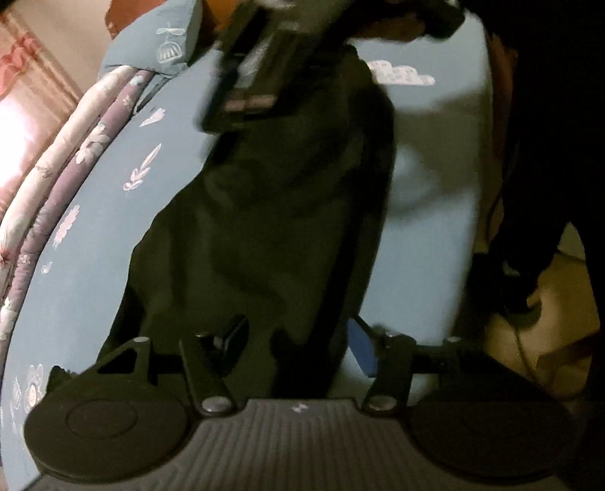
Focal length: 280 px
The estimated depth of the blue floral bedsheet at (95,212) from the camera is 50.2 cm.
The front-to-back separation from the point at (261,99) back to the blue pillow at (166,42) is 57.3 cm.
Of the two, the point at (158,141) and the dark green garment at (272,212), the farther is the point at (158,141).
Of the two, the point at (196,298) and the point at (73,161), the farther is the point at (73,161).
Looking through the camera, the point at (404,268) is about 18.9 cm away.
